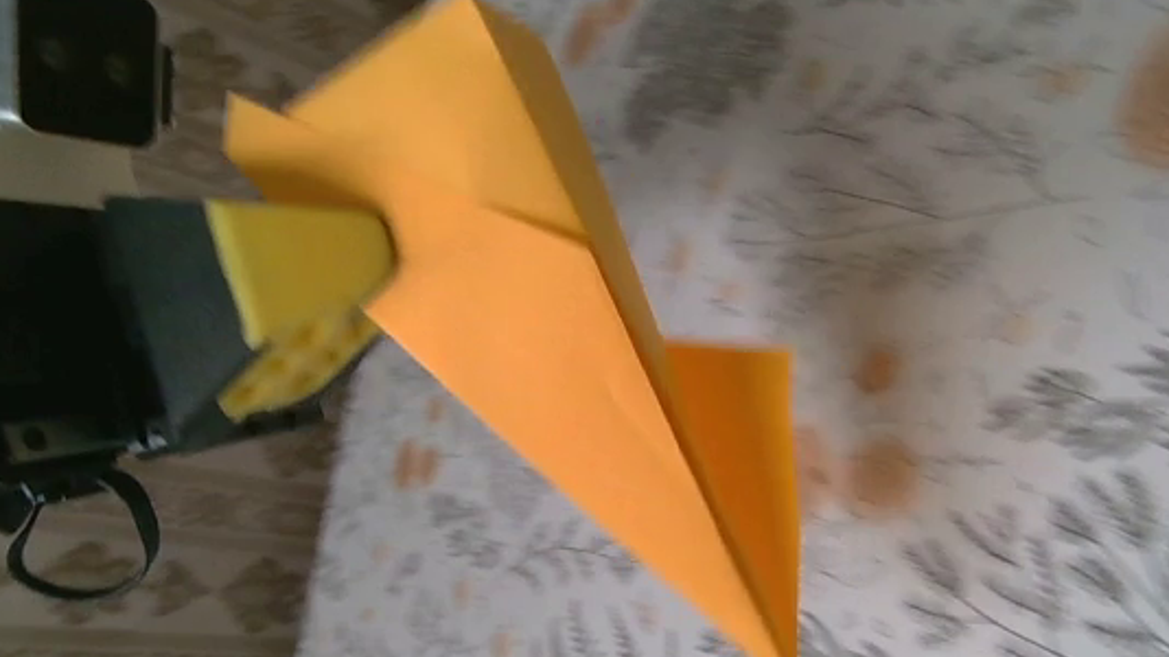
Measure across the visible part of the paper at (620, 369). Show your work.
Physical size ≈ 16.5 cm
Edge pixels: (352, 61), (798, 573)
Size in the image = √((798 − 352)² + (573 − 61)²) = 679 px
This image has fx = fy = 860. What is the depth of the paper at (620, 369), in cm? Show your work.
Distance = focal length × physical size / size in the image = 860 × 16.5 / 679 = 20.9 cm
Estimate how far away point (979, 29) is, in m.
0.284
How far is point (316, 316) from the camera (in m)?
0.202
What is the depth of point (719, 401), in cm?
23.4
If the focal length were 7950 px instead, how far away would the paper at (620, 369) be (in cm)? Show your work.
Distance = focal length × physical size / size in the image = 7950 × 16.5 / 679 = 193.2 cm
